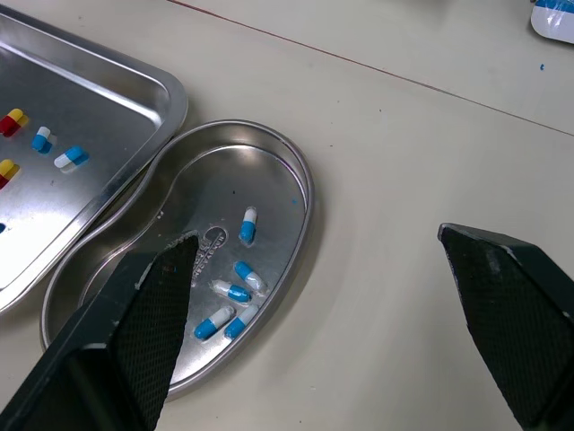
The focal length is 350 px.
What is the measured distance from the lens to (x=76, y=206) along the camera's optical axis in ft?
0.78

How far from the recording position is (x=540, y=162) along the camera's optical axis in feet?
0.73

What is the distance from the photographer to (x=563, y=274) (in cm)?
6.6

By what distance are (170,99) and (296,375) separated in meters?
0.20

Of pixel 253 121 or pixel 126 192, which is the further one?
pixel 253 121

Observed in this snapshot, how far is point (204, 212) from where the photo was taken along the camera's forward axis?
0.22 metres

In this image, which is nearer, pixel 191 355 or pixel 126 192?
pixel 191 355

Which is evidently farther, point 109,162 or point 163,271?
point 109,162

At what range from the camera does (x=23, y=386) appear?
0.168 ft

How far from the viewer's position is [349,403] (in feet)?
0.55

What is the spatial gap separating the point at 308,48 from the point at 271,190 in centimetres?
14.4

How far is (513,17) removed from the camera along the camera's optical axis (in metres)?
0.29

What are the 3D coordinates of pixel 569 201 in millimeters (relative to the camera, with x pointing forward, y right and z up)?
(208, 170, 9)

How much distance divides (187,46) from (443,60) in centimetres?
21.3

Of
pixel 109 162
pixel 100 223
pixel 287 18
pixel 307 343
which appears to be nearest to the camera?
pixel 307 343

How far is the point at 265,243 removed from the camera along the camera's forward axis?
0.21 meters

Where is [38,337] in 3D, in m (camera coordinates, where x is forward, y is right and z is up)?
(0.192, -0.140, -0.068)

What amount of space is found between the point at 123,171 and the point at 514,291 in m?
0.21

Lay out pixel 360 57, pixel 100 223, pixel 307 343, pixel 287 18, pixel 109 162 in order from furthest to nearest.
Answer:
pixel 287 18 > pixel 360 57 > pixel 109 162 > pixel 100 223 > pixel 307 343

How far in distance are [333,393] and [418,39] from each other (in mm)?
273

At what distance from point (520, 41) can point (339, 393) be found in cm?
29.6

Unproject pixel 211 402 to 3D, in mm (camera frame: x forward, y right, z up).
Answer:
(171, -38, -92)

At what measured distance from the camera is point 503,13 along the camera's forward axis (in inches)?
11.46
